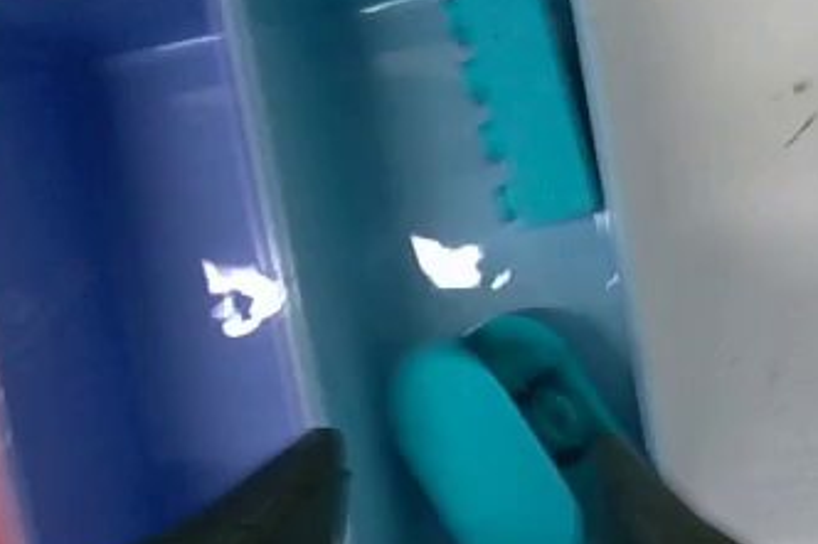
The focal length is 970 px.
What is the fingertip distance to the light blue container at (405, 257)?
Approximately 5.1 in.
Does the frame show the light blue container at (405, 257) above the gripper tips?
Yes.
